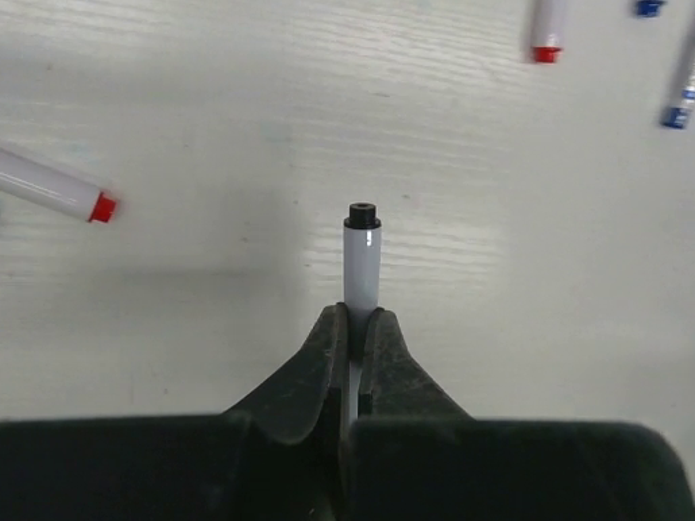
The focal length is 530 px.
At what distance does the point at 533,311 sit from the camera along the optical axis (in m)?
0.223

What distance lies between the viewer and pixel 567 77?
192 millimetres

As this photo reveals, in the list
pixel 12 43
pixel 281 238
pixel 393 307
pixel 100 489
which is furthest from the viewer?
pixel 393 307

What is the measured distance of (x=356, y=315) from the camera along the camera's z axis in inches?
5.37

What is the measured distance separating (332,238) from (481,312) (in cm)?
7.3

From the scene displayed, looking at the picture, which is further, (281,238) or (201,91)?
(281,238)

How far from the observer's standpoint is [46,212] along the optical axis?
6.16 inches

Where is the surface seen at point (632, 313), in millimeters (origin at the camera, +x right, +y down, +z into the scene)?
(136, 26, 243)

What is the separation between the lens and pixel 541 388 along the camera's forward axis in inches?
9.45

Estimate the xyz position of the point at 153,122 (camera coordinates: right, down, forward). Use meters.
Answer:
(-0.056, -0.040, 0.157)

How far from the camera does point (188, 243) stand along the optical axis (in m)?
0.171

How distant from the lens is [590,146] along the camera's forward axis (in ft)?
0.673

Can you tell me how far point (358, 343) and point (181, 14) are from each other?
0.349ft

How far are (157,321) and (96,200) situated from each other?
4.4 cm

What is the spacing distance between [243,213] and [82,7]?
7.0cm

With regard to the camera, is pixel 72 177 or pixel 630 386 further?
pixel 630 386

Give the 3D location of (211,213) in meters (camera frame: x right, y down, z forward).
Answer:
(-0.043, -0.015, 0.170)

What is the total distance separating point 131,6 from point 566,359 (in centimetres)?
21.8

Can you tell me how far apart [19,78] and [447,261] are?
0.479 feet

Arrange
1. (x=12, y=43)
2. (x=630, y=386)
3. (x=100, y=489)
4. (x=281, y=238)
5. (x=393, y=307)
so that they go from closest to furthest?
(x=100, y=489), (x=12, y=43), (x=281, y=238), (x=393, y=307), (x=630, y=386)

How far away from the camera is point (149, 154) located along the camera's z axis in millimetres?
159

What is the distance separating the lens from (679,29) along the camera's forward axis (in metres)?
0.200

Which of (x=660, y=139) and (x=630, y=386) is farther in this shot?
(x=630, y=386)
